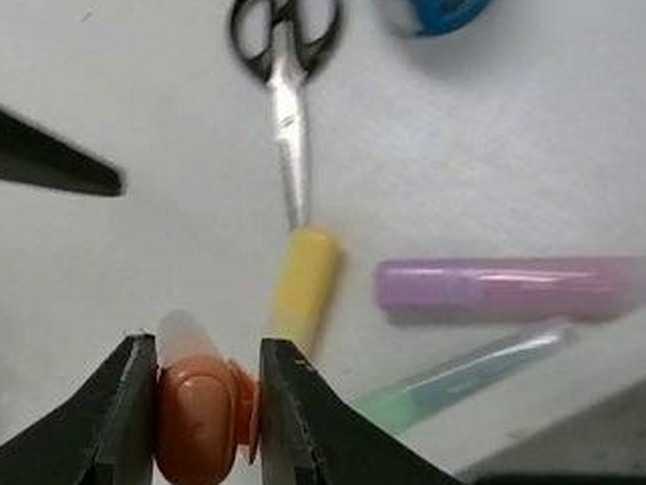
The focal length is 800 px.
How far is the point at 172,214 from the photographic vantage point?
42.6 cm

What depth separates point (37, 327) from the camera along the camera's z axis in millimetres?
434

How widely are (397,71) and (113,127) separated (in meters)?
0.167

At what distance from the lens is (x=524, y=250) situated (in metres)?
0.365

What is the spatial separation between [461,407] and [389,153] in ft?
0.623

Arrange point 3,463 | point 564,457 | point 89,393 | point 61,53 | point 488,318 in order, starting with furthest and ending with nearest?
point 61,53
point 488,318
point 564,457
point 89,393
point 3,463

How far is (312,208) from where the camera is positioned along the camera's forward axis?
401mm

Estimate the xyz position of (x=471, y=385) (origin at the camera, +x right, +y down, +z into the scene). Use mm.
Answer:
(61, 59, 341)

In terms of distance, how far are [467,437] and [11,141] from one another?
144 mm

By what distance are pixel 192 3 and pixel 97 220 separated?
13.9cm

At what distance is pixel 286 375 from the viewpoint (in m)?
0.119

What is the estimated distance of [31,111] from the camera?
1.571ft

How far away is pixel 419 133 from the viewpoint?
39.4 cm

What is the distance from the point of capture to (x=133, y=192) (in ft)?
1.436

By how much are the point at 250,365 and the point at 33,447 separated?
0.304 metres

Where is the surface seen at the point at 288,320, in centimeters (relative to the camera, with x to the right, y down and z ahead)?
(-1.7, 3.7, 37.3)

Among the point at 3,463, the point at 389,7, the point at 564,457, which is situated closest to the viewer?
the point at 3,463

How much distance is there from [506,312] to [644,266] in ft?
0.190

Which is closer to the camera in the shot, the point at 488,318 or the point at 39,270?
the point at 488,318

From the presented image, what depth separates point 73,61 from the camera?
47.8cm

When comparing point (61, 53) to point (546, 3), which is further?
point (61, 53)

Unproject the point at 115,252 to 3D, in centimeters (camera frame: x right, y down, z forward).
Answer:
(-11.5, 0.6, 43.1)

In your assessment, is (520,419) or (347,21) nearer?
(520,419)
